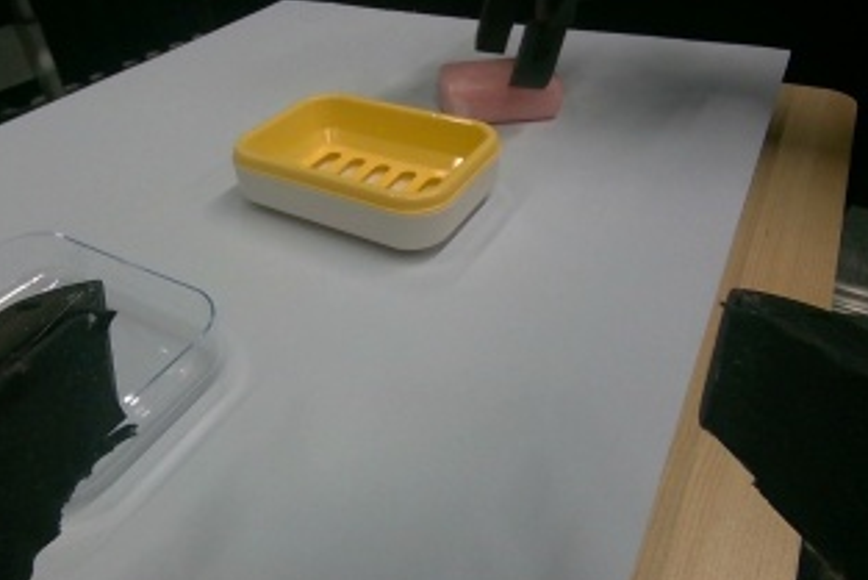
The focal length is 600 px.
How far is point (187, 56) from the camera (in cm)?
57.4
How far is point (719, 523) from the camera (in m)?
0.186
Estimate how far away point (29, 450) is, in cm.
6.7
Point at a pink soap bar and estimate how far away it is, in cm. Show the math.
Location: (481, 98)
Edges: (439, 91), (561, 91)
Span in pixels = 561 - 439 = 122 px
True span ≈ 8.0 cm
Depth = focal length · true span / span in pixels = 600 · 8.0 / 122 = 39.3 cm
